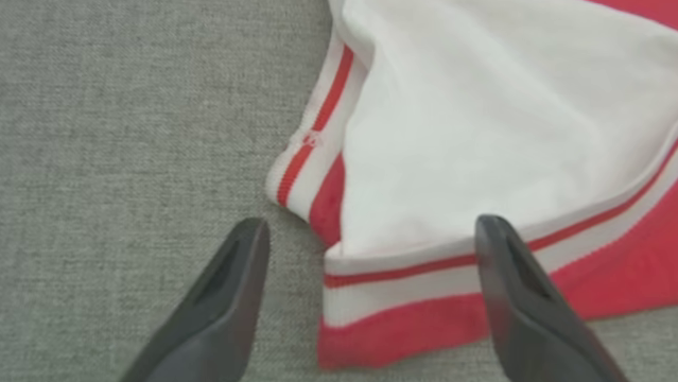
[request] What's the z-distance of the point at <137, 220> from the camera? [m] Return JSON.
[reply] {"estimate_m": 0.125}
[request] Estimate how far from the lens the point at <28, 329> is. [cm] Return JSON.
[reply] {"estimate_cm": 11.1}
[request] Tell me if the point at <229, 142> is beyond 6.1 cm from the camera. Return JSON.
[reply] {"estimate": true}
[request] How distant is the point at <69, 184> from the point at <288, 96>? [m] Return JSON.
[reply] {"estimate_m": 0.061}
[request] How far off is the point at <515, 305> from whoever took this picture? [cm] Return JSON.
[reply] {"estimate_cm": 8.2}
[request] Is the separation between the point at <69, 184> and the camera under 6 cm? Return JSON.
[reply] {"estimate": false}
